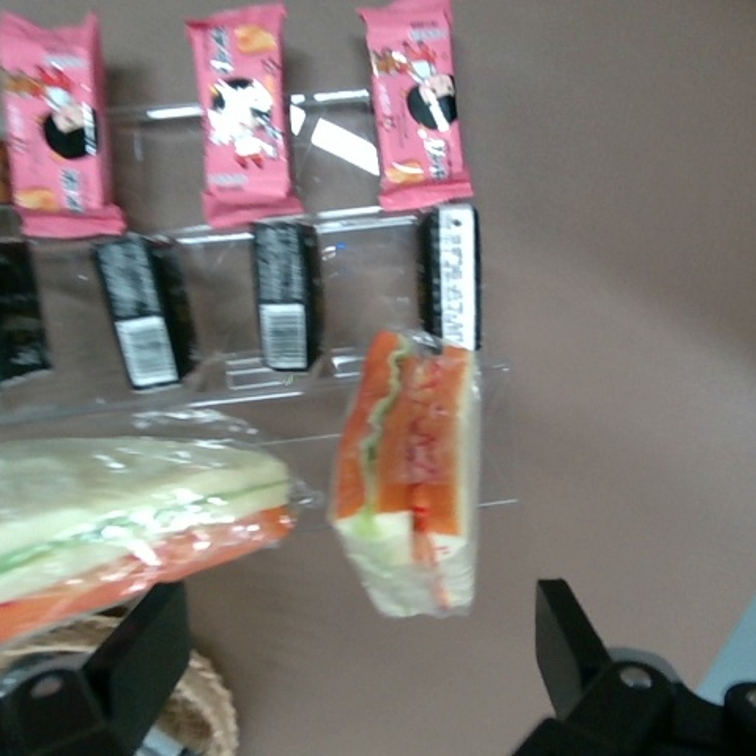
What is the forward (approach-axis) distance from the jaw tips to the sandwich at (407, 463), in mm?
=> 68
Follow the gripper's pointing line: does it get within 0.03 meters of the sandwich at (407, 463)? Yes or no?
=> yes
